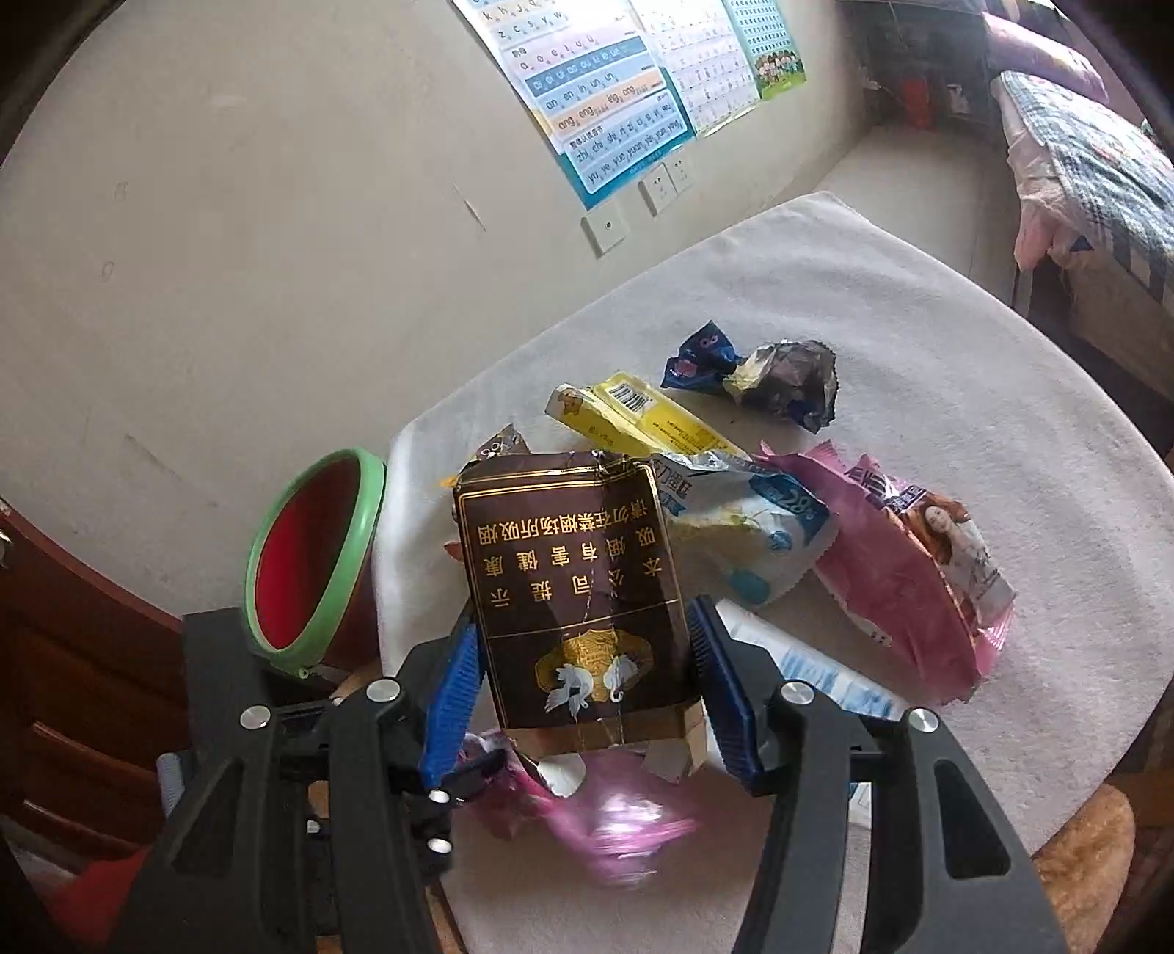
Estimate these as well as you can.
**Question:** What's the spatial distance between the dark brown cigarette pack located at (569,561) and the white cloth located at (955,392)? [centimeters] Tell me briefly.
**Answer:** Just about 27.1 centimetres.

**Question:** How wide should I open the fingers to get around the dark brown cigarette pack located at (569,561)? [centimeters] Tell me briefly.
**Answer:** About 4.7 centimetres, judging by the image.

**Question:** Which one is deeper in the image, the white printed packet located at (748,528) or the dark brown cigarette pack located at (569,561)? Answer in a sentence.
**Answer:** It would be the white printed packet.

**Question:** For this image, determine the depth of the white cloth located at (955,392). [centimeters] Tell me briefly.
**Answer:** About 21.0 centimetres.

